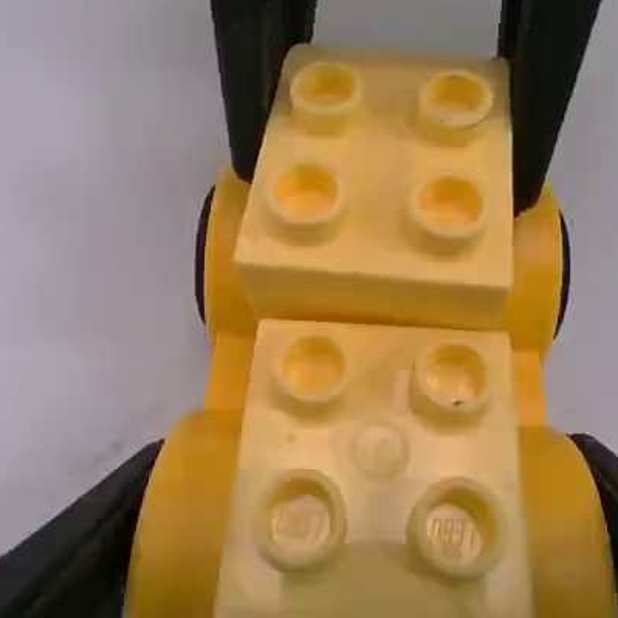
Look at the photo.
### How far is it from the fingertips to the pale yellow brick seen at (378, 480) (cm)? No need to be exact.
3

